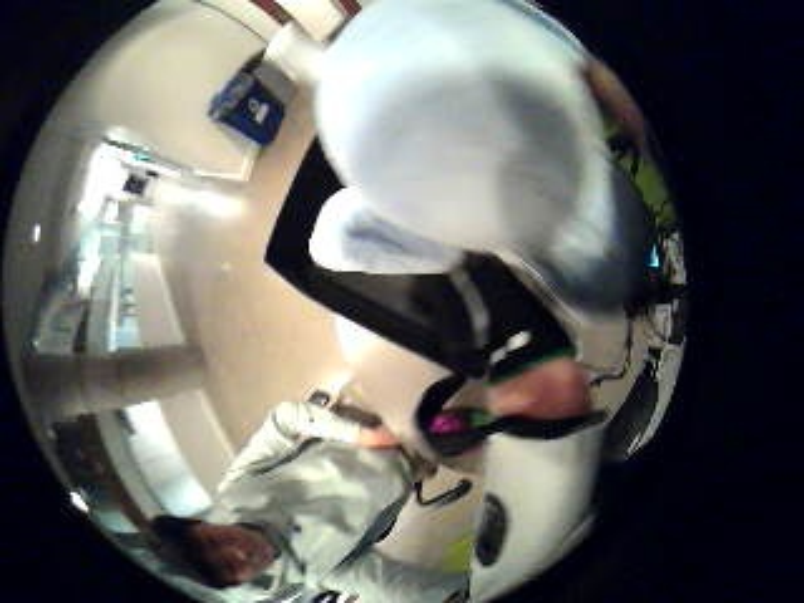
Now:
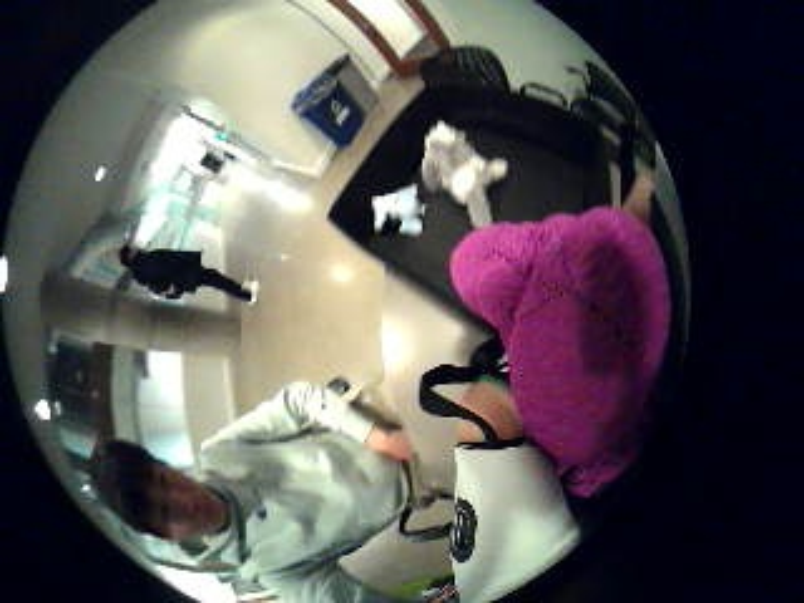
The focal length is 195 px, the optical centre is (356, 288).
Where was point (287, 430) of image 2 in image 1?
[287, 450]
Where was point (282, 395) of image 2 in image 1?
[271, 419]
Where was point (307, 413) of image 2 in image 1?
[299, 430]
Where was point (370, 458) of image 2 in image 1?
[368, 453]
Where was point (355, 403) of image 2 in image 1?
[338, 406]
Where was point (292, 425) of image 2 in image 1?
[290, 444]
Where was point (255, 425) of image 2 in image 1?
[257, 456]
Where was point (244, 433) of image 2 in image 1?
[251, 465]
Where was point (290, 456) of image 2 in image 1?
[299, 471]
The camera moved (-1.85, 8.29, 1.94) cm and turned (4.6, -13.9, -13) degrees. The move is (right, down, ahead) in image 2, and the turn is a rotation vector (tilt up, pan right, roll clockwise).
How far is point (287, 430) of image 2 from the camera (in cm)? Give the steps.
In image 1: (287, 450)
Lens distortion: too large to triangulate
Depth ≈ 42.8 cm
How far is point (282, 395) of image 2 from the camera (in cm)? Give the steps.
In image 1: (271, 419)
Lens distortion: too large to triangulate
Depth ≈ 49.1 cm
